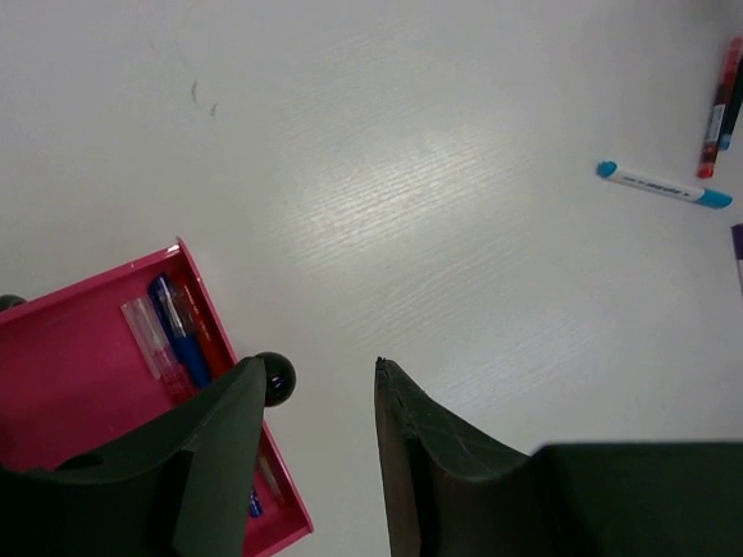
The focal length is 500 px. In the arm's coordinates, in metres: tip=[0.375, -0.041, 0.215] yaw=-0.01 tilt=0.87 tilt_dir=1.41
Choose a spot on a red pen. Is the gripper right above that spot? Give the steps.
Red pen: at (715, 131)
Where the gripper would land: (276, 331)
Offset right in the picture ~ 0.355 m
Offset up in the picture ~ 0.157 m
Picture right, in the arm's axes = (cos(yaw), sin(yaw)) = (cos(-0.01), sin(-0.01)) = (1.000, -0.010)
Picture up, in the arm's axes = (-sin(yaw), cos(yaw)) = (0.010, 1.000)
Move = offset right * picture right + offset up * picture up = 0.355 * (1.000, -0.010) + 0.157 * (0.010, 1.000) = (0.357, 0.153) m
Goal = tip + move = (0.375, -0.041) + (0.357, 0.153) = (0.732, 0.112) m
Length of the move = sqrt(0.357**2 + 0.153**2) = 0.388 m
Lined up (within 0.02 m)? 0.388 >= 0.02, so no
